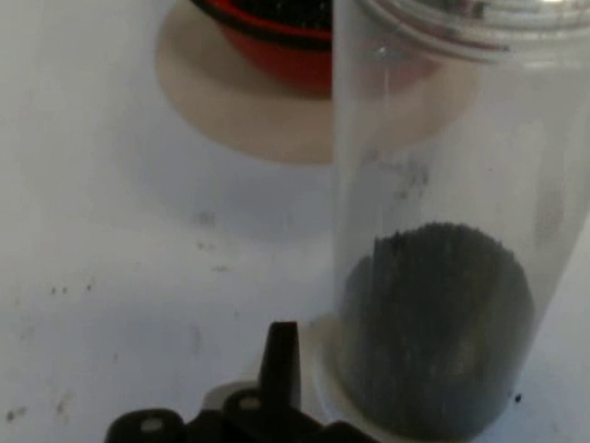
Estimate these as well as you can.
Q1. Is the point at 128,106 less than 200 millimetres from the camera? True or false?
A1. false

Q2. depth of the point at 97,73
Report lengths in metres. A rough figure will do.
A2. around 0.37 metres

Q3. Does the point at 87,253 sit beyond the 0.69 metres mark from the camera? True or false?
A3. false

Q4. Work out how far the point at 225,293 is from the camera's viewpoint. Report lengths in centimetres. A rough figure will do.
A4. around 29 centimetres

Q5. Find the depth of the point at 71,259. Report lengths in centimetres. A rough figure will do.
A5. around 30 centimetres

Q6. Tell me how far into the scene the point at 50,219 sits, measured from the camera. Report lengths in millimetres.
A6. around 316 millimetres

